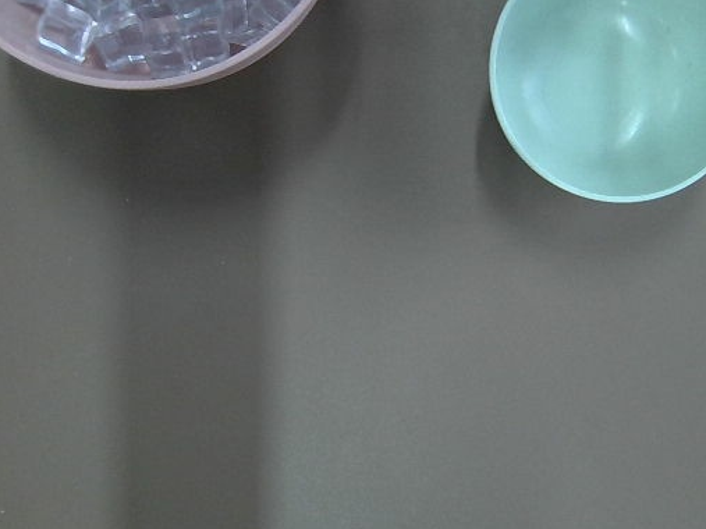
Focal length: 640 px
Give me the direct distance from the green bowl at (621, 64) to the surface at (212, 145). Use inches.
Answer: Looks like 9.6 inches.
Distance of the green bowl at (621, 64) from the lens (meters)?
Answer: 0.365 meters.
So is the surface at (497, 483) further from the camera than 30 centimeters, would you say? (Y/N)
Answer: Y.
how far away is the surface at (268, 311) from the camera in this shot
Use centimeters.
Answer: The camera is 38.6 centimeters from the surface at (268, 311).
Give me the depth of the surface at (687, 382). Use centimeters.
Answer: The camera is 38.3 centimeters from the surface at (687, 382).
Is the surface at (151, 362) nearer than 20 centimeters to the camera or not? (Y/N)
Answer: N.
